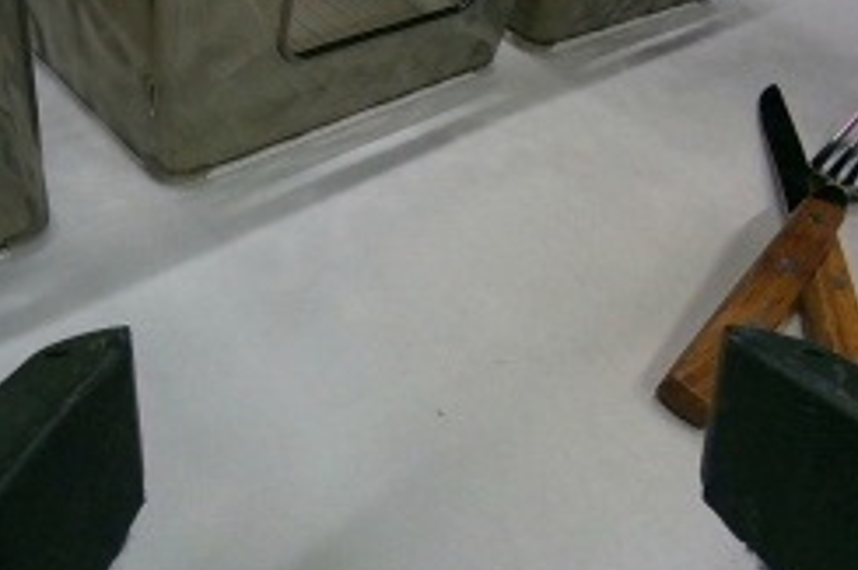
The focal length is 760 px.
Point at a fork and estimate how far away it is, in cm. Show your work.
Pixel: (758, 305)
Opposite edges: (762, 252), (808, 284)
Size in the image = sqrt((808 - 762)**2 + (284 - 252)**2) = 56 px
True size ~ 1.5 cm
Distance from the camera = focal length * true size / size in the image = 760 * 1.5 / 56 = 20.4 cm
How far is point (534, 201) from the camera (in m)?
0.243
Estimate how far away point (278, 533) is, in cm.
15.3
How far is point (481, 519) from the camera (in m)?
0.164
